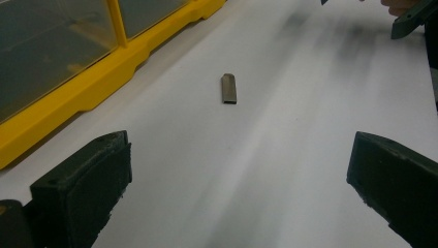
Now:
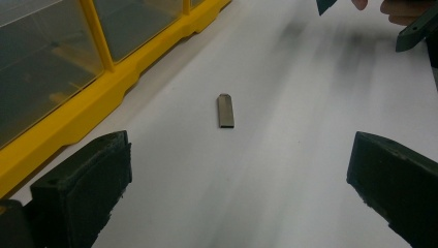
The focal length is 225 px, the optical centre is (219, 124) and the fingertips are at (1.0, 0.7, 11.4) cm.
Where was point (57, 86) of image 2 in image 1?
[74, 58]
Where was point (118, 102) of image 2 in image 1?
[130, 76]
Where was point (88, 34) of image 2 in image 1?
[105, 11]
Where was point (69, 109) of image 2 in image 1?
[85, 78]
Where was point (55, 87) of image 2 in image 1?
[72, 58]
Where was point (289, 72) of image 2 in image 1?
[291, 58]
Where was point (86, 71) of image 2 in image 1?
[101, 46]
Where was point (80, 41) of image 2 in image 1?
[94, 21]
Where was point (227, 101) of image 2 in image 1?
[230, 80]
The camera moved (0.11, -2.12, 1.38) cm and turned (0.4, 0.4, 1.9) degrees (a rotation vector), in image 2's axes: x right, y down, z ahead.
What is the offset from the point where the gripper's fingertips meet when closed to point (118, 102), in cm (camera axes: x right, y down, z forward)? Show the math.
In image 1: (130, 76)
Lens distortion: small
Corrected for the turn = (130, 76) rotated by (-0.4, -0.4, -1.9) degrees = (127, 81)
Parallax in y = 81 - 102 = -21 px
Pixels from centre = 81 - 124 = -43 px
Depth = (focal length * move down - pixels from centre * move ahead) / parallax = (225 * (-2.12) - (-43) * 1.38) / (-21) = (-477 - (-59.34)) / (-21) = -417.66 / (-21) = 19.9 cm
Right of the camera = (x - centre x) * depth / focal length = (118 - 219) * 19.9 / 225 = -8.9 cm
Down from the camera = (y - centre y) * depth / focal length = (102 - 124) * 19.9 / 225 = -1.9 cm
Offset = (right, down, depth) - fingertips = (-8.9, -1.9, 19.9) - (1.0, 0.7, 11.4) = (-9.9, -2.6, 8.5) cm
Would closing now pinch that exact spot? no
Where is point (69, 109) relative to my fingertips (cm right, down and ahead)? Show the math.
In image 1: (85, 78)
Lens distortion: small
Corrected for the turn = (85, 78) rotated by (-0.4, -0.4, -1.9) degrees = (82, 84)
Parallax in y = 84 - 109 = -25 px
Pixels from centre = 84 - 124 = -40 px
Depth = (focal length * move down - pixels from centre * move ahead) / parallax = (225 * (-2.12) - (-40) * 1.38) / (-25) = (-477 - (-55.2)) / (-25) = -421.8 / (-25) = 16.9 cm
Right of the camera = (x - centre x) * depth / focal length = (69 - 219) * 16.9 / 225 = -11.3 cm
Down from the camera = (y - centre y) * depth / focal length = (109 - 124) * 16.9 / 225 = -1.1 cm
Offset = (right, down, depth) - fingertips = (-11.3, -1.1, 16.9) - (1.0, 0.7, 11.4) = (-12.3, -1.8, 5.5) cm
Would closing now pinch that exact spot? no
